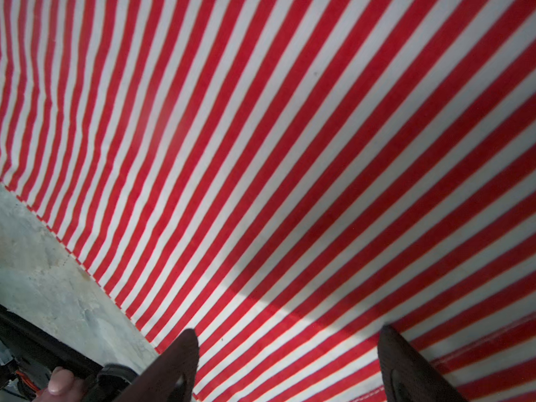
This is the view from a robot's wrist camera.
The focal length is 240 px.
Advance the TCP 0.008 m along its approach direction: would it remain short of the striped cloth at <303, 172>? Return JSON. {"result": true}
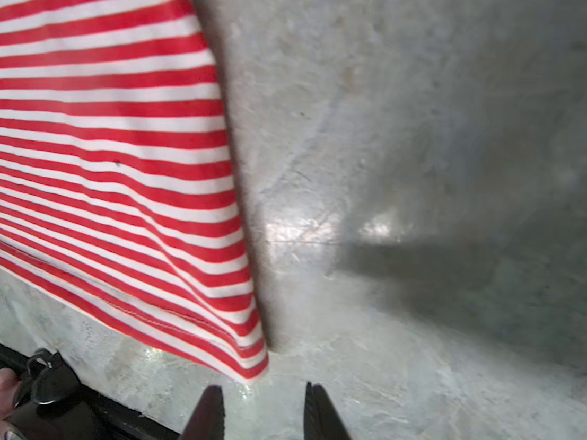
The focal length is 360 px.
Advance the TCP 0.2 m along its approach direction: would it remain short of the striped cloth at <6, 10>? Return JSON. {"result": false}
